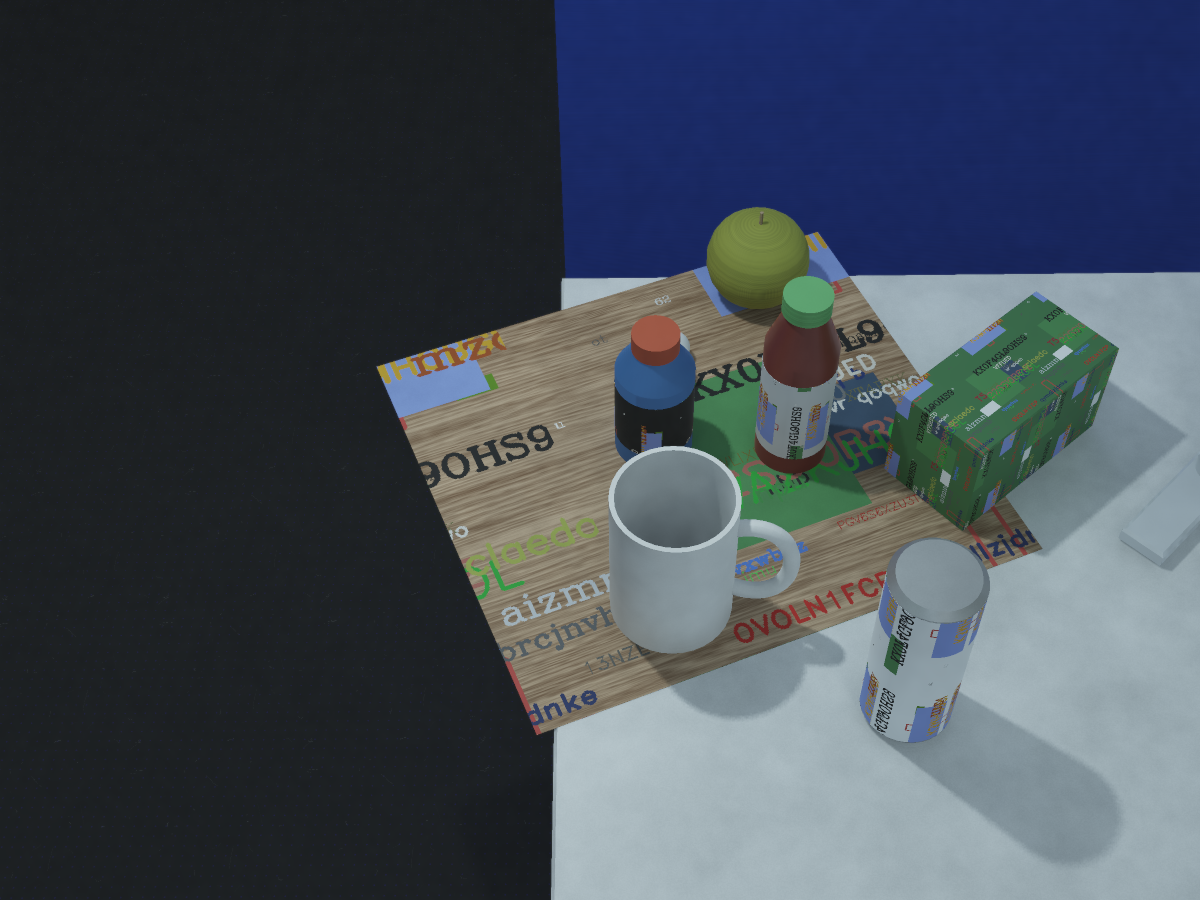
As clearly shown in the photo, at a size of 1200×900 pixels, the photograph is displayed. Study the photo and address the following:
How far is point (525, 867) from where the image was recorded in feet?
5.182

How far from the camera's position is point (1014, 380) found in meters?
0.999

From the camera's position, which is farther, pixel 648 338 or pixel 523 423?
pixel 523 423

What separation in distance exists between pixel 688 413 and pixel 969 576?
24.6 cm

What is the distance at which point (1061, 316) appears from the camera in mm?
1032

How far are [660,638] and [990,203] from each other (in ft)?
2.480

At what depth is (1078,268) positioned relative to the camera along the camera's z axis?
5.291 ft

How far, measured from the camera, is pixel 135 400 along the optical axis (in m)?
1.955

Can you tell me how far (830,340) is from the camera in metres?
0.973

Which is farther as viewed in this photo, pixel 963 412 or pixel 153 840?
pixel 153 840

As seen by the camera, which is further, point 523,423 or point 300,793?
point 300,793

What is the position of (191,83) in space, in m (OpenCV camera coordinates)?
(-0.579, -0.520, 2.323)

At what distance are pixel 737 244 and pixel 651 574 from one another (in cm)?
28.8

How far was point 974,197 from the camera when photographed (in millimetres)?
1539

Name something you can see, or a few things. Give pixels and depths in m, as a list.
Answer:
- can [922,638]: 0.844 m
- box [998,409]: 0.985 m

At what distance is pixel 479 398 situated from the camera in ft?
3.597

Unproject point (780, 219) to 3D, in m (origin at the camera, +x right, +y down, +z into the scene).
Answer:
(0.122, -0.156, 1.109)

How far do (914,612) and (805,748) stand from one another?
0.454 feet
